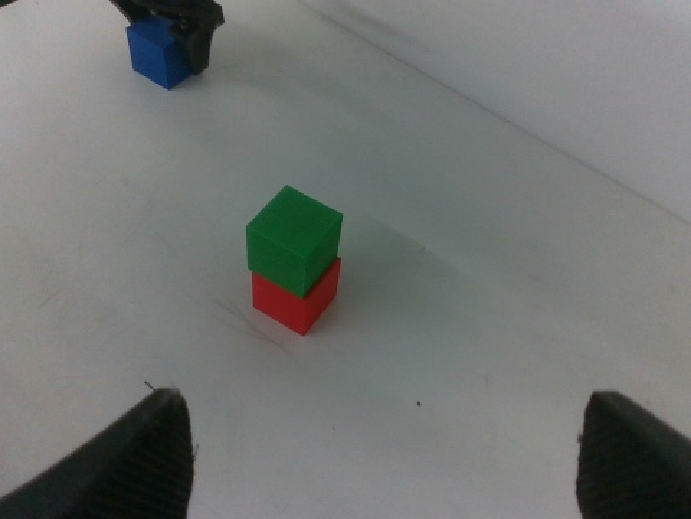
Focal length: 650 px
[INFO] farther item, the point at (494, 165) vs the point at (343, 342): the point at (494, 165)
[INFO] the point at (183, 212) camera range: 23 inches
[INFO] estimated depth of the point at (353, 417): 19 inches
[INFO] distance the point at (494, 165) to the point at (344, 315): 10 inches
